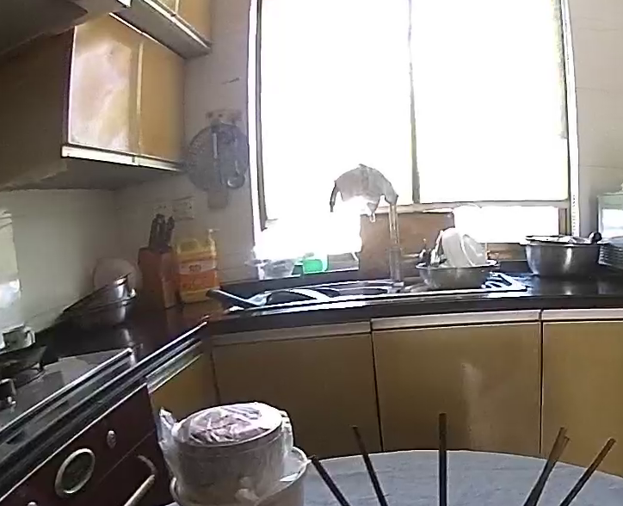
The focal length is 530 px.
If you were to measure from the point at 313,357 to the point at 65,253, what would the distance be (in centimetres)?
94.5

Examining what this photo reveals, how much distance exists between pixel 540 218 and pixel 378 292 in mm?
737

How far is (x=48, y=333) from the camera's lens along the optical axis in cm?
146.4

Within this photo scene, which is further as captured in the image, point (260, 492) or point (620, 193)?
point (620, 193)

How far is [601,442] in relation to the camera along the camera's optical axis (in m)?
1.183

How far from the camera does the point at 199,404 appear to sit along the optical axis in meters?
1.236

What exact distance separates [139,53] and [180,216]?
636 millimetres

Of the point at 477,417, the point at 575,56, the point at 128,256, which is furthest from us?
the point at 128,256

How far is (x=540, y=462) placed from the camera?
27.11 inches

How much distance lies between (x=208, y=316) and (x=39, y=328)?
55.4 centimetres

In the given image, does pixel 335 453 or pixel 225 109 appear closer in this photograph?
pixel 335 453

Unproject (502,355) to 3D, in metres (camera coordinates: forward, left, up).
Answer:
(1.225, -0.471, -0.248)

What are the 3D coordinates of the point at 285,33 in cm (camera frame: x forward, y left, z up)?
(192.7, 14.9, 85.2)

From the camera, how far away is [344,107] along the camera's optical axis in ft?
6.249

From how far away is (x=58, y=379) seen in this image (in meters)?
0.898

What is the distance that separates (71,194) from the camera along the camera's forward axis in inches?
66.66

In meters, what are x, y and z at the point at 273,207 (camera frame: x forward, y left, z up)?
(1.966, 0.145, 0.170)

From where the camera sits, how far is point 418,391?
1264 millimetres

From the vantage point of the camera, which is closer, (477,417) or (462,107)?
(477,417)

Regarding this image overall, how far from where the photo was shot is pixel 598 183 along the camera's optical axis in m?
1.696

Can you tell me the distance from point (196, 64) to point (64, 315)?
0.991m

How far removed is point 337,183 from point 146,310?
788 mm

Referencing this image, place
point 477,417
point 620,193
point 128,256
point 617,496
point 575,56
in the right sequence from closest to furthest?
point 617,496, point 477,417, point 620,193, point 575,56, point 128,256
